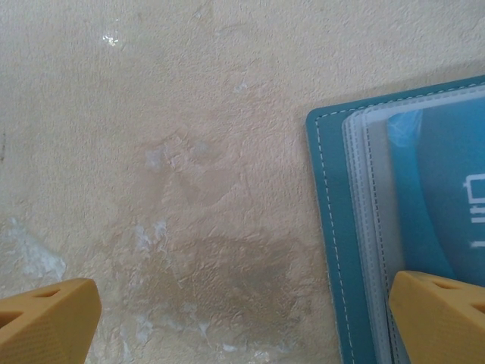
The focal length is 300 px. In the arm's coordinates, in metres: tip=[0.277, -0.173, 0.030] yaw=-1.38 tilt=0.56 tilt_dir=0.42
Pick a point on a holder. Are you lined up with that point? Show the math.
Holder: at (327, 227)
Spot straight below the gripper: (248, 276)
Gap right in the image: about 0.029 m
Gap up in the image: about 0.018 m
Image right, in the arm's axes = (cos(yaw), sin(yaw)) = (cos(-1.38), sin(-1.38)) = (0.190, -0.982)
Image up, in the arm's axes = (-sin(yaw), cos(yaw)) = (0.982, 0.190)
Move = gap right * image right + gap up * image up = 0.029 * (0.190, -0.982) + 0.018 * (0.982, 0.190) = (0.023, -0.025) m
Target = tip + move = (0.277, -0.173) + (0.023, -0.025) = (0.300, -0.198) m
Length of the move = sqrt(0.023^2 + (-0.025)^2) = 0.034 m
Lined up (within 0.02 m)? 0.034 >= 0.02, so no
